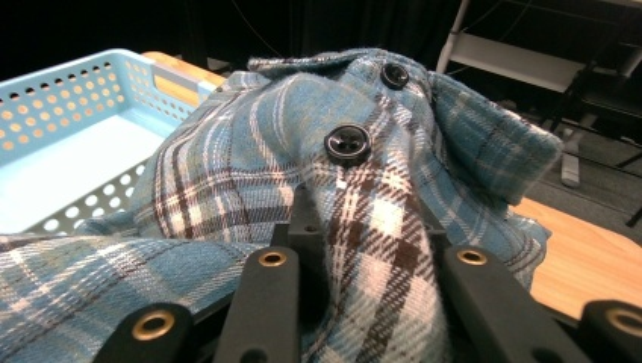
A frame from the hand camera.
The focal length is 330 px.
* **the surface at [629, 223] depth (from camera):** 1.33 metres.
* **the surface at [327, 27] depth (from camera):** 1.80 metres.
* **the surface at [573, 32] depth (from camera):** 1.56 metres.
* **the surface at [238, 15] depth (from camera):** 1.74 metres.
* **the surface at [418, 38] depth (from camera):** 1.97 metres.
* **the surface at [65, 300] depth (from camera):** 0.08 metres.
